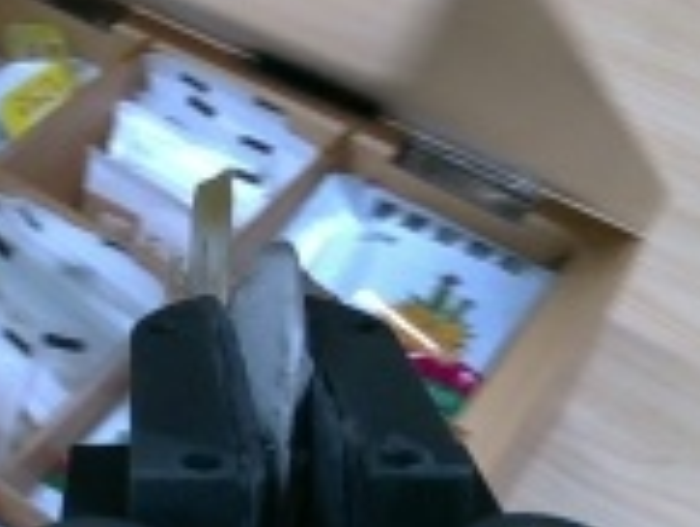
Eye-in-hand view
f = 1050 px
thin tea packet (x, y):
[258, 321]
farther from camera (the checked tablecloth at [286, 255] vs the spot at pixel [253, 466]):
no checked tablecloth in this image
